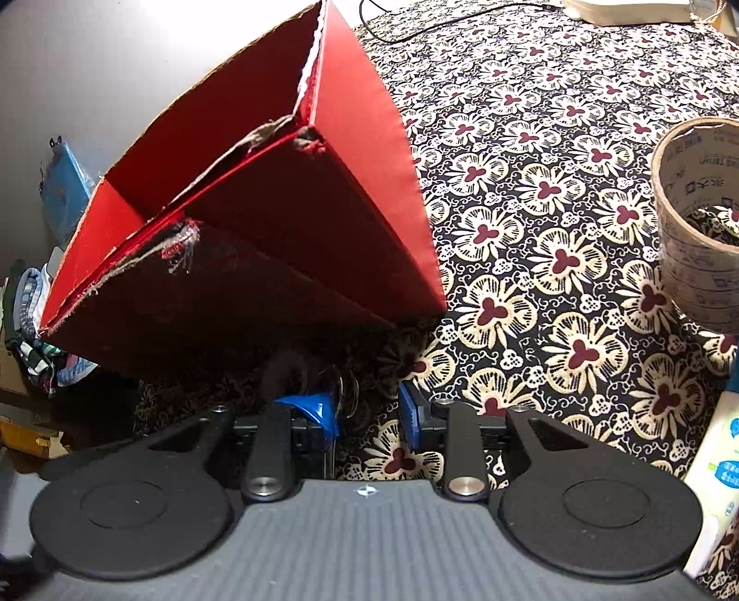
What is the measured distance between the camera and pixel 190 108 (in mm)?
224

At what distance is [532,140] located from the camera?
0.628 ft

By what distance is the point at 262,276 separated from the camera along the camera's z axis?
0.130 meters

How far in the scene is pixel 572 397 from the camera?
0.130 meters

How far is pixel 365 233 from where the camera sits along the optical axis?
0.115 m

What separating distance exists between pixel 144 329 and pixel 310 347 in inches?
3.91

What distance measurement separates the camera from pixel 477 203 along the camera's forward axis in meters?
0.194

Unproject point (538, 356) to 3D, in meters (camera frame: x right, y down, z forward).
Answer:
(0.078, 0.025, 0.145)

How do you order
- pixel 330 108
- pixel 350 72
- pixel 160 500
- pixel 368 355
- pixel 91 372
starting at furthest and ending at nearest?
pixel 91 372 → pixel 368 355 → pixel 350 72 → pixel 330 108 → pixel 160 500

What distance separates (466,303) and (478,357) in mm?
30

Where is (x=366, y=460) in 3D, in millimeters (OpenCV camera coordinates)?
(-2, 80, 163)

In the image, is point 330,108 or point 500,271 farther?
point 500,271

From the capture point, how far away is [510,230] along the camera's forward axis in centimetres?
17.6

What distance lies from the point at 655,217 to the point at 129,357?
35.3 centimetres

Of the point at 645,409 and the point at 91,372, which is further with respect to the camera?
the point at 91,372

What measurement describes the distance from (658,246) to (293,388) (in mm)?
215

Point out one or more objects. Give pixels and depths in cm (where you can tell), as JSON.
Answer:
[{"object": "dark cable", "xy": [424, 31]}, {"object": "red box", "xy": [276, 208], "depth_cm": 9.9}, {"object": "white printed package", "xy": [715, 485]}, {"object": "wide brown tape roll", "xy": [702, 222]}]

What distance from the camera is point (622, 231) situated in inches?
5.59
